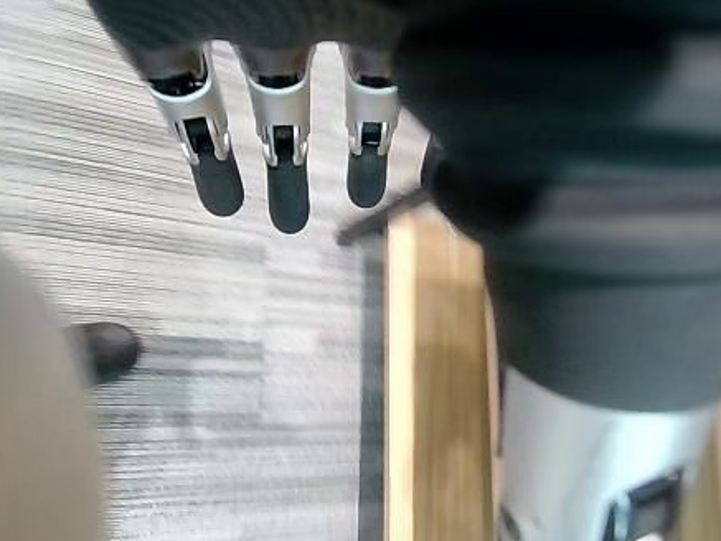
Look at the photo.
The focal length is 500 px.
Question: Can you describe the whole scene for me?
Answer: A robotic hand with dark-tipped, silver-jointed fingers reaches in from the top of the view, with a large dark and silver part filling the right side. Below is a streaky grey and white surface, next to a light wooden edge or strip. Some of the picture is blurry, and a pale rounded shape shows at the left edge.

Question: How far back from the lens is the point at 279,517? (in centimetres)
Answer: 56.2cm

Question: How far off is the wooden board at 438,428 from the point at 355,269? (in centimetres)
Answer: 22.8cm

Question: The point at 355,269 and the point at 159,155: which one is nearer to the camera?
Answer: The point at 159,155

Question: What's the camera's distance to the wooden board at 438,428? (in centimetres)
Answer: 57.2cm

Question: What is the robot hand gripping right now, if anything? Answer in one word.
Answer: Nothing

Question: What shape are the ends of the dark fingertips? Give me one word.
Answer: Rounded

